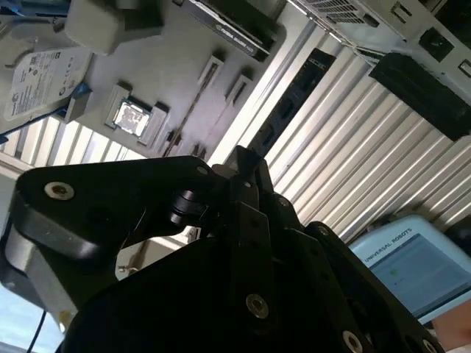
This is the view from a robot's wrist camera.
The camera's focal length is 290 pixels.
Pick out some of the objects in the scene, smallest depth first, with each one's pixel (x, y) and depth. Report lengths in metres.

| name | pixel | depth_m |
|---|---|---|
| gray fixture plate | [166, 68] | 0.320 |
| silver CPU chip | [132, 118] | 0.337 |

